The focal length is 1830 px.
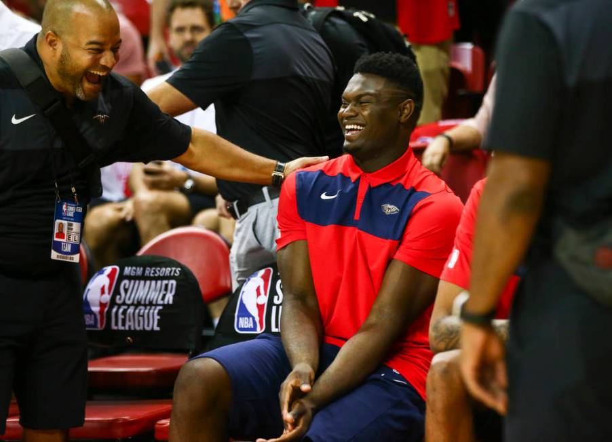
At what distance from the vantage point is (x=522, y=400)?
3197 mm

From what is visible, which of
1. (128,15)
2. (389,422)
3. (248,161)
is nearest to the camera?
(389,422)

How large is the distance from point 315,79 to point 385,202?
1.51 metres

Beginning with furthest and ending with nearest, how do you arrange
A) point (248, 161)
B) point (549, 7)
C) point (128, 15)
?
1. point (128, 15)
2. point (248, 161)
3. point (549, 7)

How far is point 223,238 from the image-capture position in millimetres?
8578

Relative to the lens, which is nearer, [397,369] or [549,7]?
[549,7]

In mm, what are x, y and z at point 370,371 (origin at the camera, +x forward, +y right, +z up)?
(5969, 209, -493)

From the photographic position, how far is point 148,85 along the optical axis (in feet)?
37.9

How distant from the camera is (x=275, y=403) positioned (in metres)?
6.10

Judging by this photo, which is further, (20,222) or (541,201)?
(20,222)

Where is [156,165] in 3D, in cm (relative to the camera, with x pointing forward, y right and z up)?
(1052, -86, 32)

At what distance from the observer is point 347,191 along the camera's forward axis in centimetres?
652

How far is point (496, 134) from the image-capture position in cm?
316

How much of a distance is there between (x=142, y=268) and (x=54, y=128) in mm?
2163

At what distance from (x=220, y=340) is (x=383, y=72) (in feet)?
4.25

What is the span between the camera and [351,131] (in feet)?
22.0

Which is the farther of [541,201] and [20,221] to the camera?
[20,221]

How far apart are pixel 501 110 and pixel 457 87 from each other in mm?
9170

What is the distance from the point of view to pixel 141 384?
25.5 feet

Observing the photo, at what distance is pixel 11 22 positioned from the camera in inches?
324

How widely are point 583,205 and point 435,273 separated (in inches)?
120

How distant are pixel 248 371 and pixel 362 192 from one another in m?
0.85

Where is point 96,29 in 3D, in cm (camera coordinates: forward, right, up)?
(605, -69, 63)
